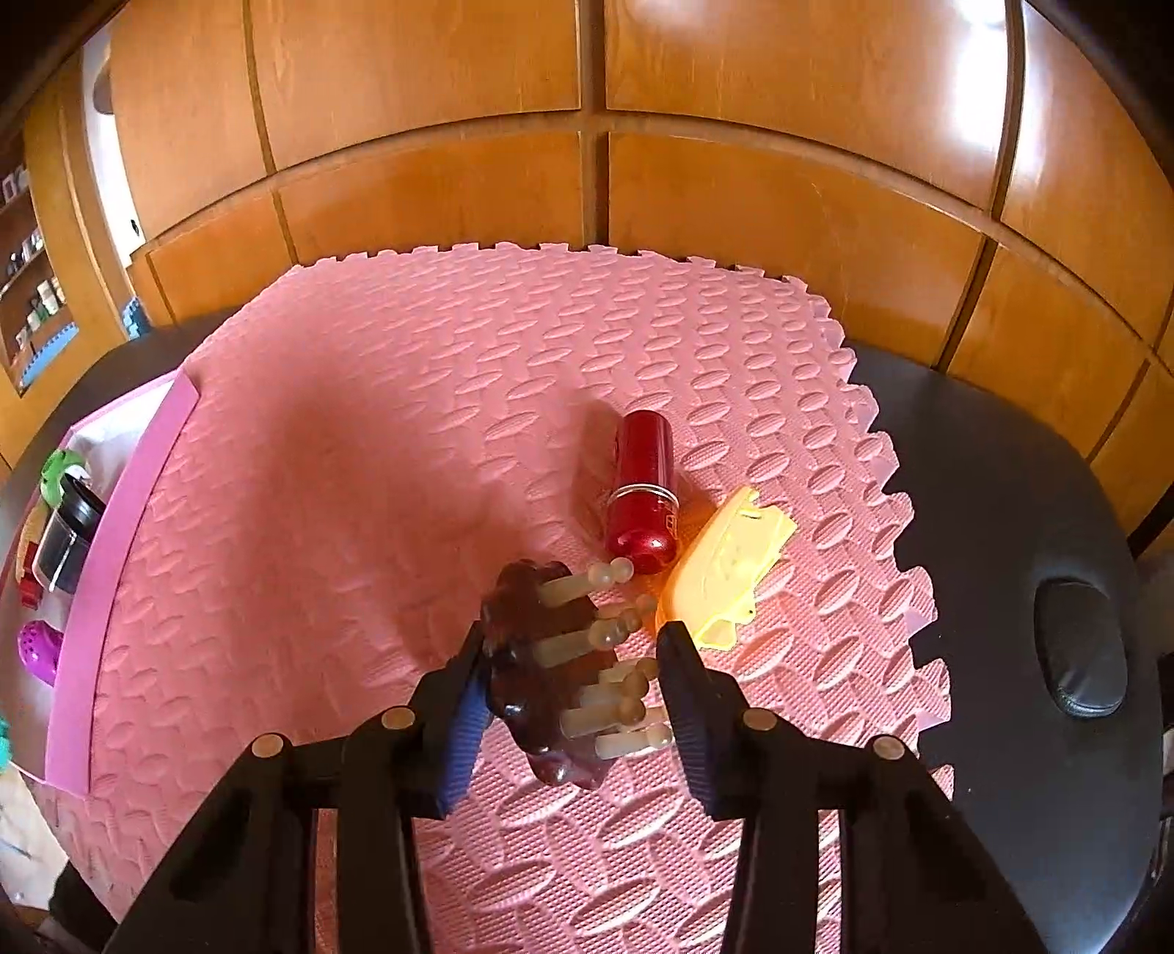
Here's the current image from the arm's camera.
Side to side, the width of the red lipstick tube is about 0.022 m.
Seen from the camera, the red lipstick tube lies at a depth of 0.158 m.
